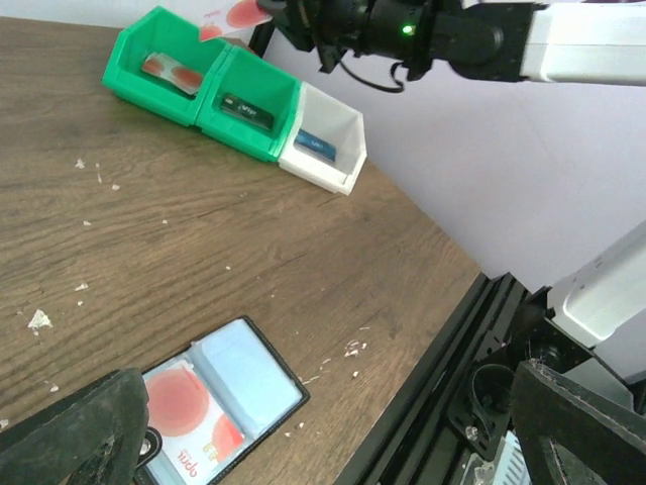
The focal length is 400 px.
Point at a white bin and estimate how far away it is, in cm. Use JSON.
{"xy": [339, 119], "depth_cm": 69.8}
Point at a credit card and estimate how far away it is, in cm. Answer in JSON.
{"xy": [234, 15], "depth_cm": 43.3}
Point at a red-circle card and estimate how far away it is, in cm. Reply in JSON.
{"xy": [177, 399], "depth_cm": 31.2}
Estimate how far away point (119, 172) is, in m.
0.45
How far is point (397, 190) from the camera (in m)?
0.75
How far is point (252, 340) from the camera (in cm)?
37.7
